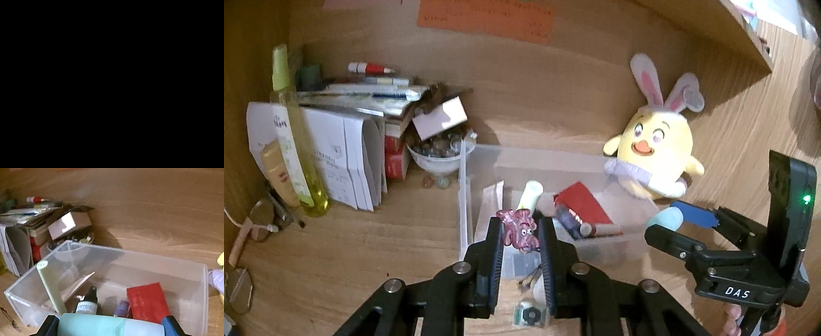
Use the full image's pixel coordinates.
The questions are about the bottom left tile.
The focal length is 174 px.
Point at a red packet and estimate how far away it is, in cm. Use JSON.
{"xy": [147, 300], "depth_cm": 25.6}
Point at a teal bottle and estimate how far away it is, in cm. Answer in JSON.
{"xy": [109, 334], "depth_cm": 10.4}
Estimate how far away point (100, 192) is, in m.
0.35
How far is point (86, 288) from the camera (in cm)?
32.3
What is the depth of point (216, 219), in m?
0.28
